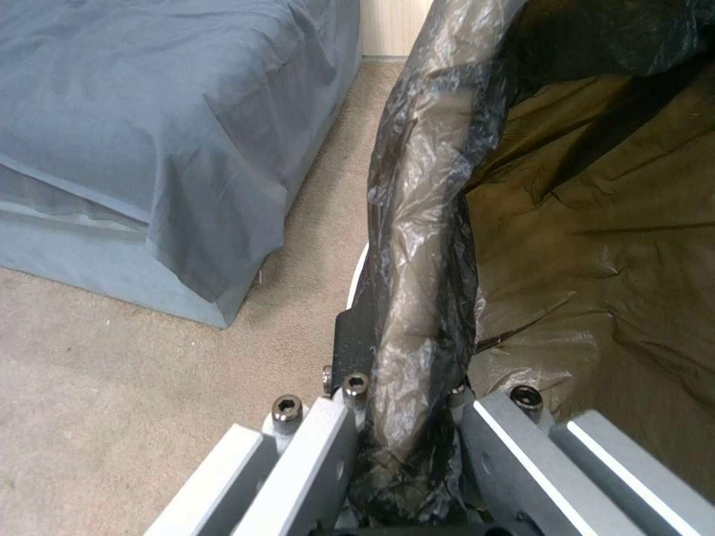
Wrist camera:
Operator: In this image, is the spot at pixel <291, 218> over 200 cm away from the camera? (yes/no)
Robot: no
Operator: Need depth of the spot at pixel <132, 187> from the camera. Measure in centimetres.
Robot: 40.8 cm
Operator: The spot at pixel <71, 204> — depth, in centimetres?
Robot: 46.1 cm
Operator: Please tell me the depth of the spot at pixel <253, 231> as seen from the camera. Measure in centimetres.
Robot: 48.1 cm
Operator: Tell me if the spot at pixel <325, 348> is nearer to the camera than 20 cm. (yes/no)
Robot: no
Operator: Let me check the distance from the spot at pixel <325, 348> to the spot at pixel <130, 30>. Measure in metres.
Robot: 0.471 m
